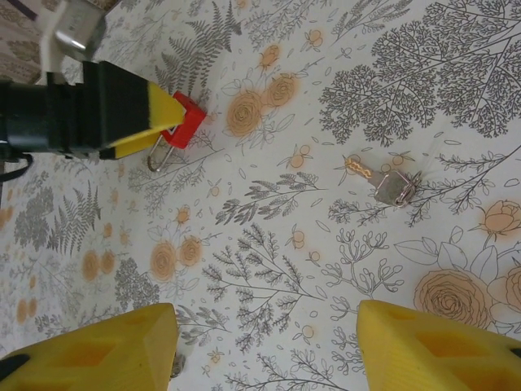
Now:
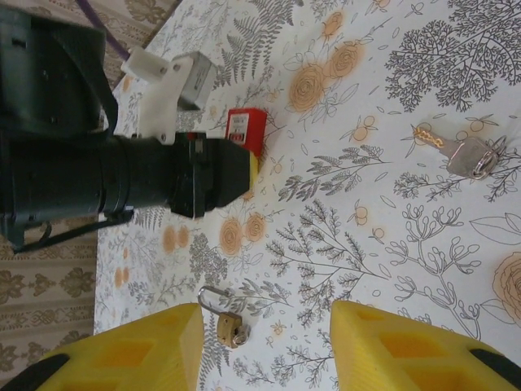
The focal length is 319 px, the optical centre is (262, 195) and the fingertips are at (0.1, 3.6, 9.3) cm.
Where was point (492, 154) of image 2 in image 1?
[412, 186]
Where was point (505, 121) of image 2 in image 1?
[420, 158]
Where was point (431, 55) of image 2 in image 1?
[359, 95]
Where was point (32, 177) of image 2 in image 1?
out of view
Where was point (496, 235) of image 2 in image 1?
[416, 256]
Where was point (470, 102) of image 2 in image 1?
[391, 139]
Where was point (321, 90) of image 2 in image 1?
[259, 117]
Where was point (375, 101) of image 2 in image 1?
[310, 131]
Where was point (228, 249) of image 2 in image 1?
[160, 275]
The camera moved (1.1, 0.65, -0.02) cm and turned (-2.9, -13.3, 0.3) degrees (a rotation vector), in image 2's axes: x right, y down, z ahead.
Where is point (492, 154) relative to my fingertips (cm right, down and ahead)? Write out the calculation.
In image 1: (412, 186)
Lens distortion: small, but the parallax is too slight for a reliable depth
Estimated depth ≈ 17.6 cm
Right of the camera ≈ 12.9 cm
Down from the camera ≈ -2.3 cm
From the fingertips = (right, down, depth) − fingertips = (12.9, -2.3, 17.6) − (0.1, 3.6, 9.3) = (12.8, -5.9, 8.3) cm
Between the fingers? no
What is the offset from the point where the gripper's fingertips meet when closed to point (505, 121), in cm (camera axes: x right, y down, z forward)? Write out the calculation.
In image 1: (420, 158)
Lens distortion: small, but the parallax is too slight for a reliable depth
Estimated depth ≈ 17.5 cm
Right of the camera ≈ 13.5 cm
Down from the camera ≈ -4.1 cm
From the fingertips = (right, down, depth) − fingertips = (13.5, -4.1, 17.5) − (0.1, 3.6, 9.3) = (13.4, -7.7, 8.2) cm
Between the fingers? no
